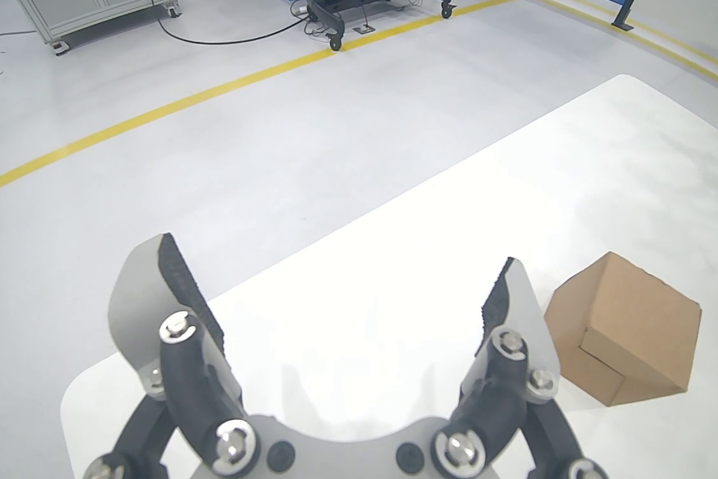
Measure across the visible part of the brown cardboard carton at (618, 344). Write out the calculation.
Physical span ≈ 11.0 cm
Endpoints: (588, 392), (659, 279)
Span in pixels = √((659 − 588)² + (392 − 279)²) = 133 px
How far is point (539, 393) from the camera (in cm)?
7.6
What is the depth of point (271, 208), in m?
1.172
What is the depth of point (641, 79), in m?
1.723
